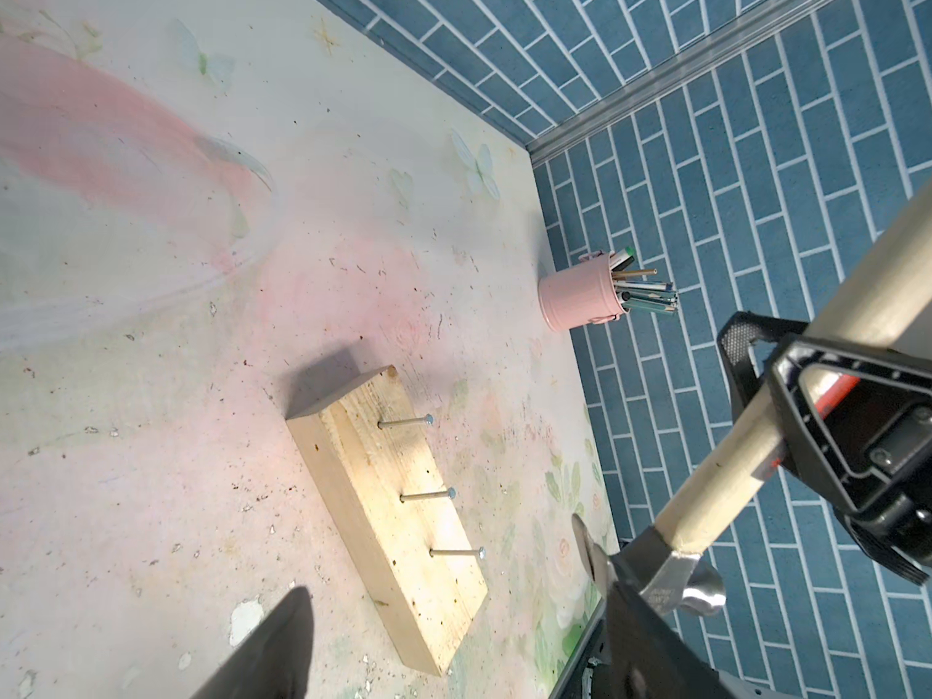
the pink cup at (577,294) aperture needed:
11 cm
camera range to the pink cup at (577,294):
63 cm
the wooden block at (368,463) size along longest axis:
20 cm
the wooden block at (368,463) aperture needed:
9 cm
